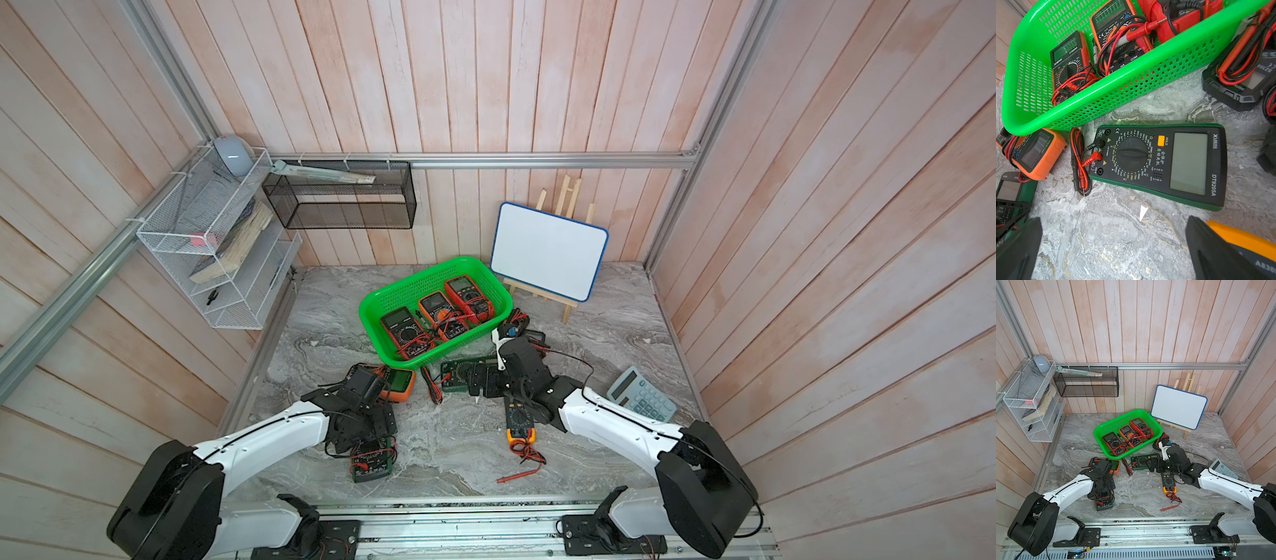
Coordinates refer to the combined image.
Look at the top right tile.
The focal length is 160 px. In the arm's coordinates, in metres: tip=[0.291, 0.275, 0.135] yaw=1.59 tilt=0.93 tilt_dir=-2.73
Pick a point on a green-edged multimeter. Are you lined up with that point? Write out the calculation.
Green-edged multimeter: pixel (1157, 165)
Spot straight below the gripper: (1161, 215)
Gap right in the picture ≈ 0.006 m, ignoring height (the point only appears left of the landing spot because of the viewpoint)
Gap up in the picture ≈ 0.054 m
Picture right, in the arm's axes = (cos(yaw), sin(yaw)) = (cos(1.59), sin(1.59)) = (-0.019, 1.000)
Picture up, in the arm's axes = (-sin(yaw), cos(yaw)) = (-1.000, -0.019)
Move = gap right × picture right + gap up × picture up = 0.006 × (-0.019, 1.000) + 0.054 × (-1.000, -0.019) = (-0.054, 0.005) m
Target = tip + move = (0.291, 0.275) + (-0.054, 0.005) = (0.237, 0.280) m
Length of the move = √((-0.054)² + 0.005²) = 0.054 m
Lined up (within 0.02 m)? 0.054 ≥ 0.02, so no
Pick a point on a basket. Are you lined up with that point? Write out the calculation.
Basket: pixel (1118, 80)
Spot straight below the gripper: (1161, 215)
Gap right in the picture ≈ -0.011 m
Gap up in the picture ≈ 0.126 m
Picture right, in the arm's axes = (cos(yaw), sin(yaw)) = (cos(1.59), sin(1.59)) = (-0.019, 1.000)
Picture up, in the arm's axes = (-sin(yaw), cos(yaw)) = (-1.000, -0.019)
Move = gap right × picture right + gap up × picture up = -0.011 × (-0.019, 1.000) + 0.126 × (-1.000, -0.019) = (-0.126, -0.013) m
Target = tip + move = (0.291, 0.275) + (-0.126, -0.013) = (0.165, 0.262) m
Length of the move = √((-0.126)² + (-0.013)²) = 0.127 m
Lined up (within 0.02 m)? 0.127 ≥ 0.02, so no
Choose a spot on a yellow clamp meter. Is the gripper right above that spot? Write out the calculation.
Yellow clamp meter: pixel (1251, 249)
Spot straight below the gripper: (1161, 215)
Gap right in the picture ≈ 0.080 m
Gap up in the picture ≈ -0.021 m
Picture right, in the arm's axes = (cos(yaw), sin(yaw)) = (cos(1.59), sin(1.59)) = (-0.019, 1.000)
Picture up, in the arm's axes = (-sin(yaw), cos(yaw)) = (-1.000, -0.019)
Move = gap right × picture right + gap up × picture up = 0.080 × (-0.019, 1.000) + (-0.021) × (-1.000, -0.019) = (0.019, 0.080) m
Target = tip + move = (0.291, 0.275) + (0.019, 0.080) = (0.310, 0.355) m
Length of the move = √(0.019² + 0.080²) = 0.082 m
Lined up (within 0.02 m)? 0.082 ≥ 0.02, so no
